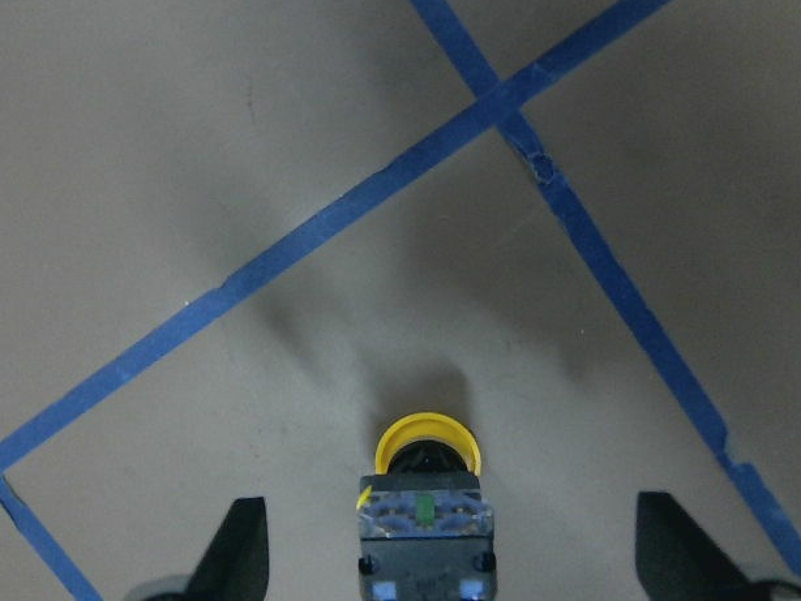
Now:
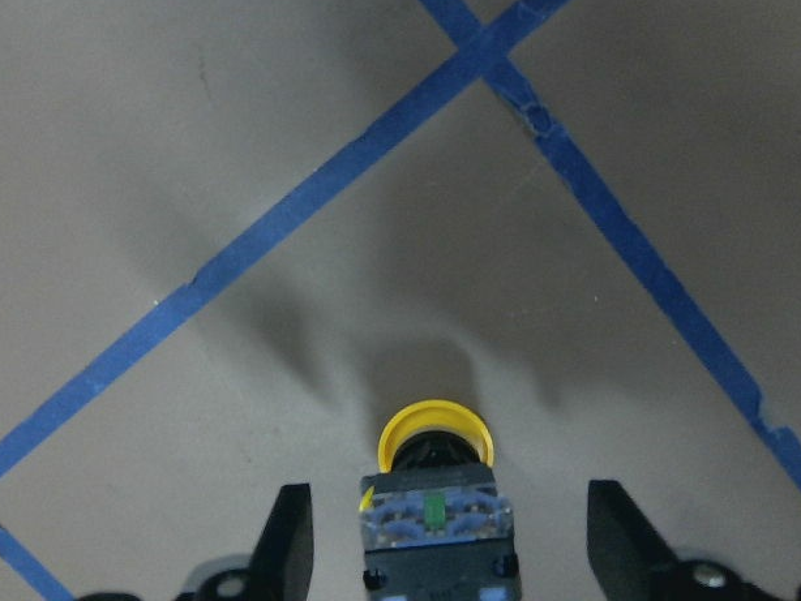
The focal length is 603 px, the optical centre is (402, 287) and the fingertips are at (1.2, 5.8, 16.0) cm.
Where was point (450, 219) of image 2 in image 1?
[457, 254]
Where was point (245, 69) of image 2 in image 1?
[288, 102]
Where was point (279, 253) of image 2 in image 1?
[302, 267]
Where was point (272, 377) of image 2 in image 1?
[285, 380]
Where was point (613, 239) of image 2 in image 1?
[602, 279]
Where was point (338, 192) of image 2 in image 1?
[360, 216]
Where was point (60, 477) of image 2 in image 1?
[82, 459]
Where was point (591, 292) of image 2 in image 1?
[578, 326]
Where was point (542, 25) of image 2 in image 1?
[552, 85]
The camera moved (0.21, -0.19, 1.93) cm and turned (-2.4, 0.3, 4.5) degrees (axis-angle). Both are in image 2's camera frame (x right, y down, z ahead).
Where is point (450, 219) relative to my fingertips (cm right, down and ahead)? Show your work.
In image 1: (457, 254)
Lens distortion: small
Corrected for the turn = (457, 254) rotated by (2.4, -0.3, -4.5) degrees = (450, 225)
Shift in y = 225 - 219 = 6 px, too small to triangulate
Estimated depth ≈ 18.6 cm
Right of the camera = (x - centre x) * depth / focal length = (450 - 402) * 18.6 / 603 = 1.5 cm
Down from the camera = (y - centre y) * depth / focal length = (219 - 287) * 18.6 / 603 = -2.1 cm
From the fingertips = (right, down, depth) - fingertips = (1.5, -2.1, 18.6) - (1.2, 5.8, 16.0) = (0.3, -7.9, 2.6) cm
Between the fingers? no
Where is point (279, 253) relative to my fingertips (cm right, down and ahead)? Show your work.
In image 1: (302, 267)
Lens distortion: small
Corrected for the turn = (302, 267) rotated by (2.4, -0.3, -4.5) degrees = (296, 250)
Shift in x = 296 - 279 = 17 px
Pixels from centre = 296 - 402 = -106 px
Depth = (focal length * move right - pixels from centre * move ahead) / shift = (603 * 0.21 - (-106) * 1.93) / 17 = (126.63 - (-204.58)) / 17 = 331.21 / 17 = 19.5 cm
Right of the camera = (x - centre x) * depth / focal length = (279 - 402) * 19.5 / 603 = -4.0 cm
Down from the camera = (y - centre y) * depth / focal length = (253 - 287) * 19.5 / 603 = -1.1 cm
From the fingertips = (right, down, depth) - fingertips = (-4.0, -1.1, 19.5) - (1.2, 5.8, 16.0) = (-5.2, -6.9, 3.5) cm
Between the fingers? no
